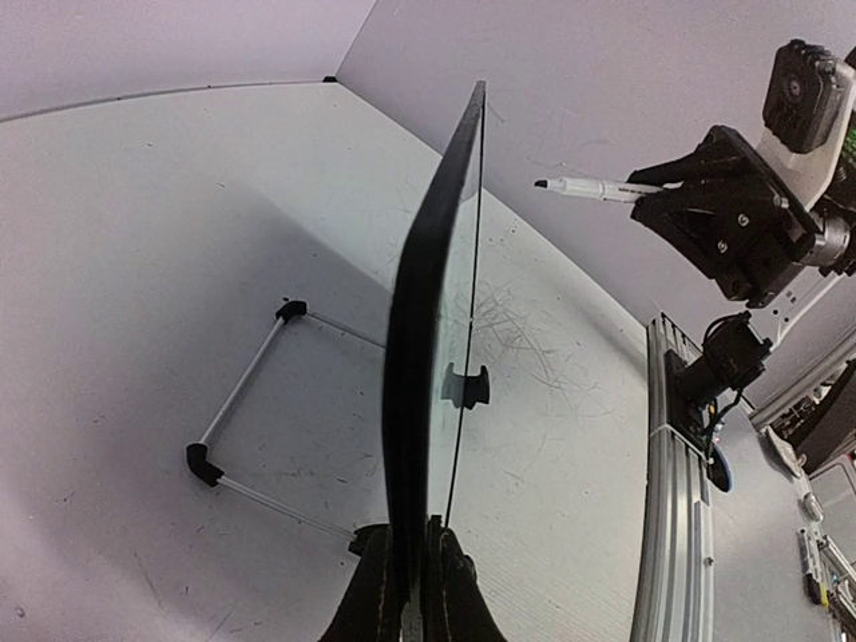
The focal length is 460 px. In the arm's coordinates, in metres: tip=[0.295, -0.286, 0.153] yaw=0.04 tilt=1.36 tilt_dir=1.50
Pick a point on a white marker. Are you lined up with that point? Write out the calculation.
White marker: pixel (586, 187)
Spot straight below the gripper: (270, 630)
Offset right in the picture ≈ 0.060 m
Offset up in the picture ≈ 0.153 m
Picture right, in the arm's axes = (cos(yaw), sin(yaw)) = (cos(0.04), sin(0.04)) = (0.999, 0.040)
Picture up, in the arm's axes = (-sin(yaw), cos(yaw)) = (-0.040, 0.999)
Move = offset right × picture right + offset up × picture up = 0.060 × (0.999, 0.040) + 0.153 × (-0.040, 0.999) = (0.054, 0.155) m
Target = tip + move = (0.295, -0.286) + (0.054, 0.155) = (0.349, -0.131) m
Length of the move = √(0.054² + 0.155²) = 0.164 m
Lined up (within 0.02 m)? 0.164 ≥ 0.02, so no
